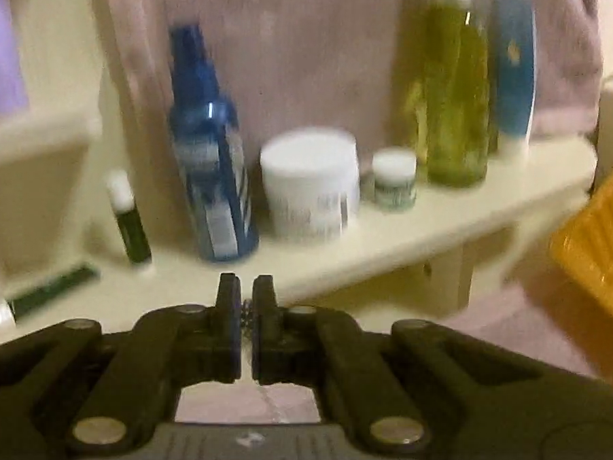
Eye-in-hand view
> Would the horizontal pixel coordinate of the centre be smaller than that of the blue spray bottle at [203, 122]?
no
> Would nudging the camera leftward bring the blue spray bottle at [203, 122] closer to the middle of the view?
yes
